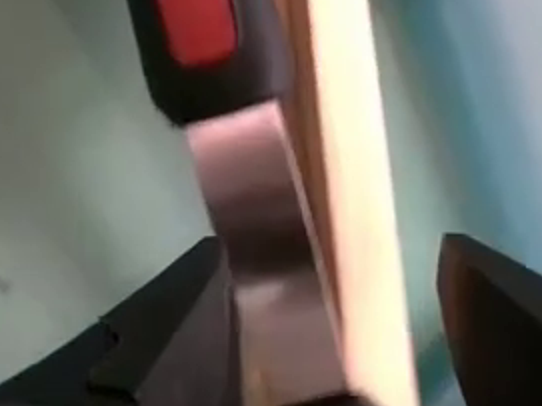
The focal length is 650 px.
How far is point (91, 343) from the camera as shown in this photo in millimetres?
71

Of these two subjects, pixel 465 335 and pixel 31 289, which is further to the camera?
pixel 31 289

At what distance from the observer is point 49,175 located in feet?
0.532

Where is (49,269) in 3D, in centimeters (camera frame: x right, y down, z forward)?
(-5.6, 1.6, 16.8)

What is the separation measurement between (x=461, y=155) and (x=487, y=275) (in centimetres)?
14.4

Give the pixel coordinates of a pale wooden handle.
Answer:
[329,107]

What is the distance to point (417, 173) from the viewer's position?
22.3cm

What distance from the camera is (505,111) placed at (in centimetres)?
20.4

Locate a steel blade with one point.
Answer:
[239, 287]

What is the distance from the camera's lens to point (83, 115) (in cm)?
16.3

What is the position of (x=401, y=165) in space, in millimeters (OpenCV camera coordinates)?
(44, -13, 218)

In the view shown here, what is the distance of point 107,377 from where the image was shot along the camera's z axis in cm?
6.4

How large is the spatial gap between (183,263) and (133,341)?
25mm

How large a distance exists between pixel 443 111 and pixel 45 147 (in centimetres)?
12.8

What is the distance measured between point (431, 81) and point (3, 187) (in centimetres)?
13.3

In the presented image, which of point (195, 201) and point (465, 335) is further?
point (195, 201)

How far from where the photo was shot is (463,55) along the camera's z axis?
197 mm

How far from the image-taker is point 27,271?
6.48 inches

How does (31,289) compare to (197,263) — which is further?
(31,289)
